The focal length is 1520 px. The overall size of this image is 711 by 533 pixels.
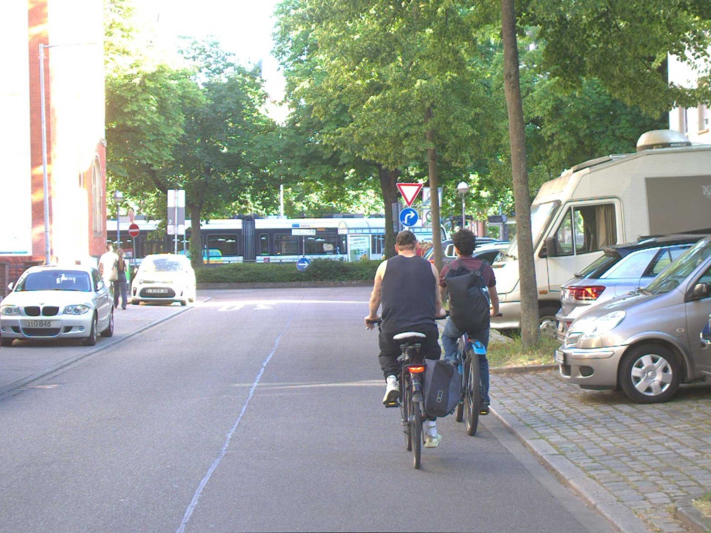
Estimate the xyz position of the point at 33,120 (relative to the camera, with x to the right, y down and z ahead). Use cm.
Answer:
(-926, -418, 4382)

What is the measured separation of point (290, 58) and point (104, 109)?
1770cm

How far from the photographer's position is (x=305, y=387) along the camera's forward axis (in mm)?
18206

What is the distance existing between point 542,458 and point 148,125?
153ft

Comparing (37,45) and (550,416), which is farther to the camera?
(37,45)

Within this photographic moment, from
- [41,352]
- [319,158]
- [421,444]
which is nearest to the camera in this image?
[421,444]

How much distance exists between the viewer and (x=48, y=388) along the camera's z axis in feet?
63.6

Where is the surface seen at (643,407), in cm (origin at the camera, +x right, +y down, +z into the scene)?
(278, 135, 1470)

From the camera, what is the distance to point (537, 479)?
428 inches

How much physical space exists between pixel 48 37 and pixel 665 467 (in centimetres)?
3555

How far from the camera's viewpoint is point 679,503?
9394mm

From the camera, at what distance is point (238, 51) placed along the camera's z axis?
225ft

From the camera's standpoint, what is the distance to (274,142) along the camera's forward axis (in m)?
65.7

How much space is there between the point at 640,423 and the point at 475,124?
21.0 meters

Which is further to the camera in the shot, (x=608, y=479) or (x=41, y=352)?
(x=41, y=352)

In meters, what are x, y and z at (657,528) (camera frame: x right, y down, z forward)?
(1.68, 1.45, 8.49)

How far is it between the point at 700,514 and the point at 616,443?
3750 millimetres

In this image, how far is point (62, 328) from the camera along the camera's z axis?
26213 millimetres

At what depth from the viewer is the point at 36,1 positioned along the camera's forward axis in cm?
4381

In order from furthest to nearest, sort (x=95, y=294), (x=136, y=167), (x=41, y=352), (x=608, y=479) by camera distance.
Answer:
(x=136, y=167) > (x=95, y=294) > (x=41, y=352) > (x=608, y=479)

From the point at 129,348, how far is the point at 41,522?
58.5 ft

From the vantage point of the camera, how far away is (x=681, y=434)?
1272 cm
